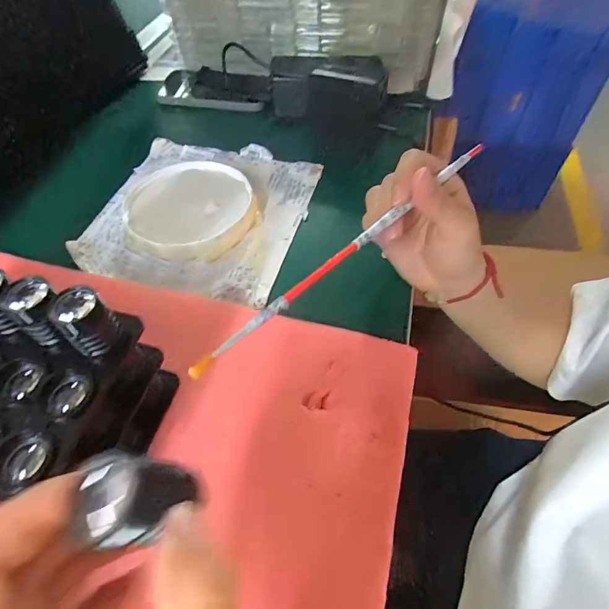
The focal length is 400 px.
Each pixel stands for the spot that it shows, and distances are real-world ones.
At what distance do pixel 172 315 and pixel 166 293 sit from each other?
0.060 ft

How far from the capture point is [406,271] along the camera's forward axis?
0.32 metres

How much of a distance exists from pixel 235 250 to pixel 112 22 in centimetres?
39.2

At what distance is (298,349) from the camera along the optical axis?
0.890ft

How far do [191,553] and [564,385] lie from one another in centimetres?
36.5

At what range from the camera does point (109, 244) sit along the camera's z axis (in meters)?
0.36

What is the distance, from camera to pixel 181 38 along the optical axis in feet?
1.69

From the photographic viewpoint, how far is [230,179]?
40.4cm

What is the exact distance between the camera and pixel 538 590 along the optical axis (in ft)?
0.83

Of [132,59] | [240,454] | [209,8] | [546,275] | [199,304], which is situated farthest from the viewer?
[546,275]

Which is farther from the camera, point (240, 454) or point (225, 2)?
point (225, 2)

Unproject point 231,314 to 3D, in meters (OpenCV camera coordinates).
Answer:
(-0.057, 0.008, 0.313)

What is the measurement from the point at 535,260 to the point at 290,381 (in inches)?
36.93

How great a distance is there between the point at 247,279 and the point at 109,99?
397mm

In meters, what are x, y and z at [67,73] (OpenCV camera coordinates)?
(-0.295, -0.288, 0.497)

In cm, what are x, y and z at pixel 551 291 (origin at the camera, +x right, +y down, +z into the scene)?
(62.7, -3.4, 101.6)

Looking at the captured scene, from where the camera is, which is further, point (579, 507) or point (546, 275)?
point (546, 275)

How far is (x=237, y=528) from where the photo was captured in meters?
0.23

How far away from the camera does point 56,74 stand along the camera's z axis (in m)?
0.49

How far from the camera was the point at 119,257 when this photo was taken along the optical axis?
35.9 centimetres

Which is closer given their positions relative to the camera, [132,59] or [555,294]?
[132,59]

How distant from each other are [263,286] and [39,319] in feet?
0.56

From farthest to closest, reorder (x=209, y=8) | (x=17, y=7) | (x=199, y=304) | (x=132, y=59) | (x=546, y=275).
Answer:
1. (x=546, y=275)
2. (x=132, y=59)
3. (x=209, y=8)
4. (x=17, y=7)
5. (x=199, y=304)
